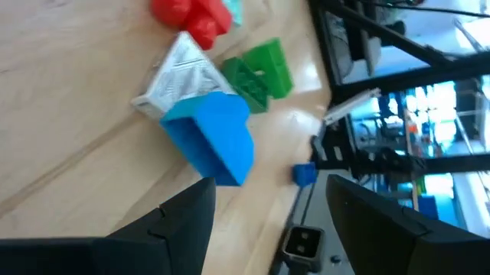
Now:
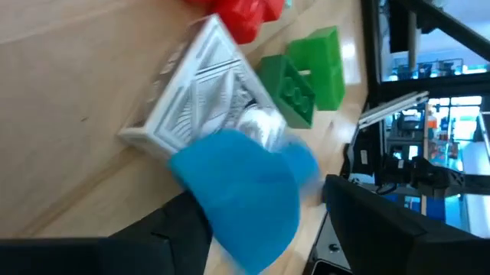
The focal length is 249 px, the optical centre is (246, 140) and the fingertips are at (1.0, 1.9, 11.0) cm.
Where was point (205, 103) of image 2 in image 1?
[182, 84]
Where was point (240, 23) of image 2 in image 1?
[201, 36]
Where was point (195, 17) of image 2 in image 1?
[173, 34]
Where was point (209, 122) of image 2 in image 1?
[185, 96]
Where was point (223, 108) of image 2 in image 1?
[194, 88]
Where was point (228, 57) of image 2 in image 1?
[195, 57]
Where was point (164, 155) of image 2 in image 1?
[158, 114]
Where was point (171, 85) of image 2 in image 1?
[160, 72]
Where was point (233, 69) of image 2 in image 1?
[200, 65]
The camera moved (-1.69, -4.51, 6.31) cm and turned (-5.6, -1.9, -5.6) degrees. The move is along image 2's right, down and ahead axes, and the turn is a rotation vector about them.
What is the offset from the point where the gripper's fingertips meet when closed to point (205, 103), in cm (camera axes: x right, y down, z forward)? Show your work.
Match in image 1: (182, 84)
Lens distortion: small
Corrected for the turn = (182, 84) rotated by (5.6, 1.9, 5.6) degrees = (196, 53)
Shift in y = 53 - 103 = -50 px
Pixels from centre = 53 - 140 = -87 px
Depth = (focal length * move down - pixels from centre * move ahead) / shift = (249 * (-4.51) - (-87) * 6.31) / (-50) = (-1122.99 - (-548.97)) / (-50) = -574.02 / (-50) = 11.5 cm
Right of the camera = (x - centre x) * depth / focal length = (205 - 246) * 11.5 / 249 = -1.9 cm
Down from the camera = (y - centre y) * depth / focal length = (103 - 140) * 11.5 / 249 = -1.7 cm
Offset = (right, down, depth) - fingertips = (-1.9, -1.7, 11.5) - (1.0, 1.9, 11.0) = (-2.9, -3.6, 0.5) cm
Is that point where the fingertips would close? no
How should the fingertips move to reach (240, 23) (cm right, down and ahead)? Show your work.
Match in image 1: (201, 36)
Lens distortion: small
Corrected for the turn = (201, 36) rotated by (5.6, 1.9, 5.6) degrees = (220, 3)
Shift in x = 220 - 240 = -20 px
Pixels from centre = 220 - 246 = -26 px
Depth = (focal length * move right - pixels from centre * move ahead) / shift = (249 * (-1.69) - (-26) * 6.31) / (-20) = (-420.81 - (-164.06)) / (-20) = -256.75 / (-20) = 12.8 cm
Right of the camera = (x - centre x) * depth / focal length = (240 - 246) * 12.8 / 249 = -0.3 cm
Down from the camera = (y - centre y) * depth / focal length = (23 - 140) * 12.8 / 249 = -6.0 cm
Offset = (right, down, depth) - fingertips = (-0.3, -6.0, 12.8) - (1.0, 1.9, 11.0) = (-1.3, -7.9, 1.8) cm
Is that point where the fingertips would close? no
